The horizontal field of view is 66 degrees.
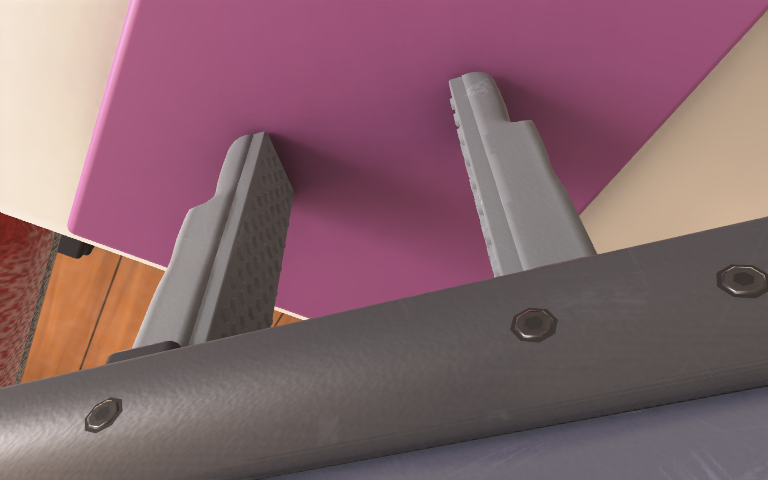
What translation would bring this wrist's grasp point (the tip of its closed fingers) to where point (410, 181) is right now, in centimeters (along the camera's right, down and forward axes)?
(1.2, 1.0, 0.8)

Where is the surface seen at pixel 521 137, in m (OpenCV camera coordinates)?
(0.026, -0.020, 0.113)

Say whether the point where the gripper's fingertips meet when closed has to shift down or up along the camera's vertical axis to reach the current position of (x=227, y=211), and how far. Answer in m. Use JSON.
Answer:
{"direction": "down", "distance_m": 0.020}

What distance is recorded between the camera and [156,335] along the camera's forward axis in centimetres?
9.8

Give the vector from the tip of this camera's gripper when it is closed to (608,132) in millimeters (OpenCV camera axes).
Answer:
(63, -2, 1)

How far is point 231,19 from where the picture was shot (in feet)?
0.44

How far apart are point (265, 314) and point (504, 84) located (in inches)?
3.14

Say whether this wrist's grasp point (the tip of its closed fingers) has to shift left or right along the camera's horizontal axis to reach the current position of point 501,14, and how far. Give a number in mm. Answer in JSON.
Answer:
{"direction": "right", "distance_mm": 31}

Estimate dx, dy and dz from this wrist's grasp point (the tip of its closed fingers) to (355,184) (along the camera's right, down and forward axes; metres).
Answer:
(-0.003, 0.011, 0.009)

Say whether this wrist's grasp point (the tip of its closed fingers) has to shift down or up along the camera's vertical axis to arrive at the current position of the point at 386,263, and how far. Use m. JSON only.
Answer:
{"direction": "down", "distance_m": 0.033}

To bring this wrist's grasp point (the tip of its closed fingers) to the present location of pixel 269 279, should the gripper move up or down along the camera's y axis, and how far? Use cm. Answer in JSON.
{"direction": "down", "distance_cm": 3.5}

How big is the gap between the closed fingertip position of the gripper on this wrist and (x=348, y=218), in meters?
0.03

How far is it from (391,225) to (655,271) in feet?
0.37

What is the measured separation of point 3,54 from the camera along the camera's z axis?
18.2cm

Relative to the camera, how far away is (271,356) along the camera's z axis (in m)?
0.07

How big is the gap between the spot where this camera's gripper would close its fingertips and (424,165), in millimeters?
17

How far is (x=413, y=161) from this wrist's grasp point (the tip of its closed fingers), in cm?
1.4

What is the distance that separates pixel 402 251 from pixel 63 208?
0.429 feet

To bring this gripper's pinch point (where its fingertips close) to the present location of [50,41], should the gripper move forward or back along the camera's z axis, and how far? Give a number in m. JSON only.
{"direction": "forward", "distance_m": 0.027}

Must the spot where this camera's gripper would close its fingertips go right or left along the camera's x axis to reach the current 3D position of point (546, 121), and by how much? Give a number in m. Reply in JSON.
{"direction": "right", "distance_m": 0.046}
